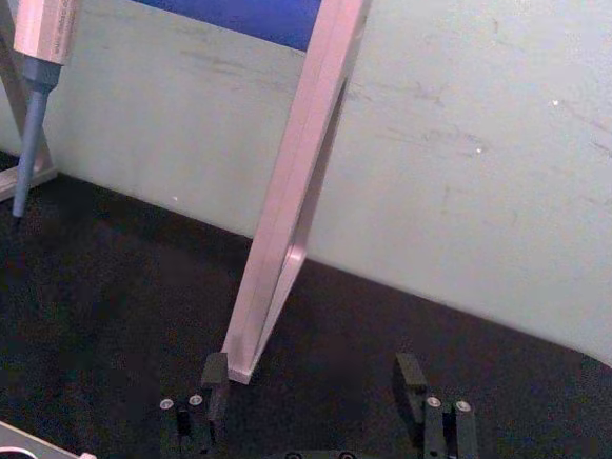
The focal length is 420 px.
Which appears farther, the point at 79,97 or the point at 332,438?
the point at 79,97

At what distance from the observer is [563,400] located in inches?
13.62

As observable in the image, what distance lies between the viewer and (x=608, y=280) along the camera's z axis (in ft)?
1.251

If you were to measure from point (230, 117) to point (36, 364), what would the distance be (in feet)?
0.825

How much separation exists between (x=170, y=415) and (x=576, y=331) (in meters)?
0.418

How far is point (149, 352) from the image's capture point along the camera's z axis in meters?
0.280

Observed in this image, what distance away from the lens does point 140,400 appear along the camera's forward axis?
0.819ft

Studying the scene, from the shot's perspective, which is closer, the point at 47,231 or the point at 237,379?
the point at 237,379

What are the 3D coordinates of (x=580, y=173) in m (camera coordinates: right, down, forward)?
(0.226, -0.046, 0.346)

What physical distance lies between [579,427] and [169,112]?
17.40 inches

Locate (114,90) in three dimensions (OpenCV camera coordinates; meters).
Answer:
(-0.185, -0.135, 0.394)

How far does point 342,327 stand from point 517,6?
276 millimetres

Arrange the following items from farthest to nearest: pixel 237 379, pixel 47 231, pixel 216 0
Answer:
pixel 47 231 → pixel 237 379 → pixel 216 0

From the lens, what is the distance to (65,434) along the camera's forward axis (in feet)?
0.729

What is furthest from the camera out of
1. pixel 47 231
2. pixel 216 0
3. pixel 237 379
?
pixel 47 231

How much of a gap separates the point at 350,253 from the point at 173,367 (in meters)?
0.210

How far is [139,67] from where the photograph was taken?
0.380 metres

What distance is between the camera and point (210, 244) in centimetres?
40.2

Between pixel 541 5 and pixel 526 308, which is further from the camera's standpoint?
pixel 526 308

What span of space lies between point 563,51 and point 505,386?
0.867 ft

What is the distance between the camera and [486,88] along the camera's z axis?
0.332 meters

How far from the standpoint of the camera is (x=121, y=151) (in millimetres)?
423

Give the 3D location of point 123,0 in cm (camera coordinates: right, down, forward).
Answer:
(-15.8, -19.9, 35.5)
